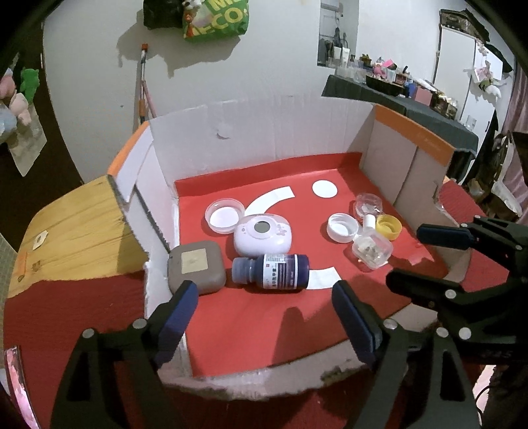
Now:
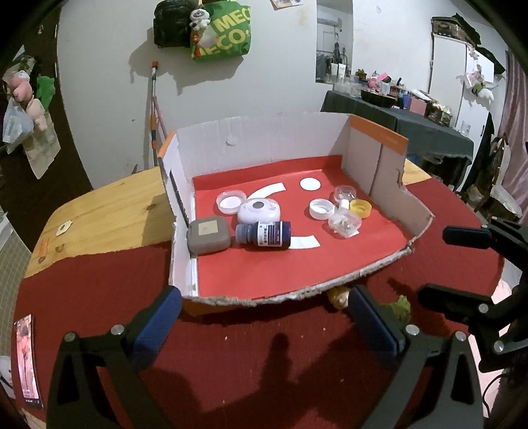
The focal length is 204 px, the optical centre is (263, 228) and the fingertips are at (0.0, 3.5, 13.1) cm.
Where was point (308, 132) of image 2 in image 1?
[323, 122]
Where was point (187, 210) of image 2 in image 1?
[166, 231]
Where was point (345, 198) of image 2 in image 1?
[370, 213]
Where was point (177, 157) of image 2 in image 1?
[150, 157]
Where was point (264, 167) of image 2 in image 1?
[267, 166]
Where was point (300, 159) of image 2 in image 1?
[312, 156]
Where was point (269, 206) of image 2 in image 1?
[277, 228]
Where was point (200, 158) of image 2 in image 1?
[184, 156]
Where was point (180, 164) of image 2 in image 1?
[157, 165]
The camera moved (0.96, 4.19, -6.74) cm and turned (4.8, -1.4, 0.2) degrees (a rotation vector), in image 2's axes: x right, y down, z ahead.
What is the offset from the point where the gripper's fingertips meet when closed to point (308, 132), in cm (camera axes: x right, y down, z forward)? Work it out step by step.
In image 1: (323, 122)
Lens distortion: too large to triangulate
Estimated depth ≈ 30.3 cm
Right of the camera ≈ 7.4 cm
Down from the camera ≈ -15.7 cm
Offset = (right, down, depth) − fingertips = (7.4, -15.7, 30.3) − (0.0, 3.5, 13.1) = (7.4, -19.2, 17.2) cm
Is that point where the fingertips would close? no
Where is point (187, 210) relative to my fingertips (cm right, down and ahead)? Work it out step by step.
In image 1: (166, 231)
Lens distortion: small
Without the rotation = (166, 231) rotated by (-4.8, 1.4, -0.2) degrees = (172, 248)
Disparity in y = 248 − 210 = 38 px
Pixels from centre = 248 − 228 = 20 px
Depth = (focal length × move down − pixels from centre × move ahead) ÷ disparity = (204 × 4.19 − 20 × (-6.74)) ÷ 38 = (854.76 − (-134.8)) ÷ 38 = 989.56 ÷ 38 = 26.0 cm
Right of the camera ≈ -10.3 cm
Down from the camera ≈ -2.5 cm
Offset = (right, down, depth) − fingertips = (-10.3, -2.5, 26.0) − (0.0, 3.5, 13.1) = (-10.3, -6.0, 12.9) cm
Is that point where the fingertips would close? no
